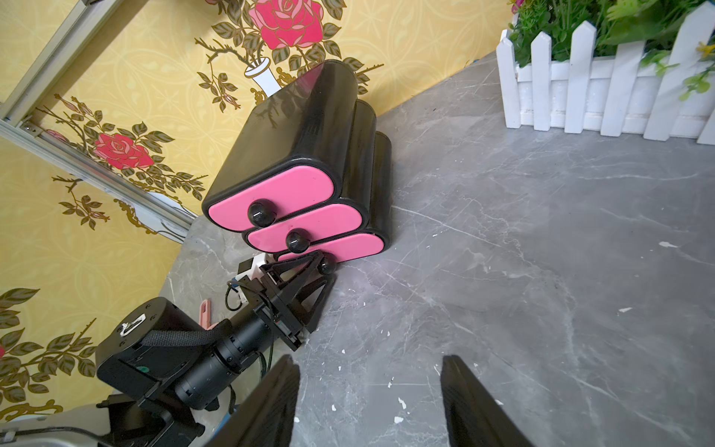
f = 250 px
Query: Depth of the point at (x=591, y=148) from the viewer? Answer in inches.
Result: approximately 11.6 in
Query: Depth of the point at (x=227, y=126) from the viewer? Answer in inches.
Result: approximately 24.2 in
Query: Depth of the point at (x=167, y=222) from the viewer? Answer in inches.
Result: approximately 31.4 in
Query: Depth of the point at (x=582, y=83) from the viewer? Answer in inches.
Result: approximately 10.6 in
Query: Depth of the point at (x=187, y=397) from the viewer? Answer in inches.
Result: approximately 10.4 in
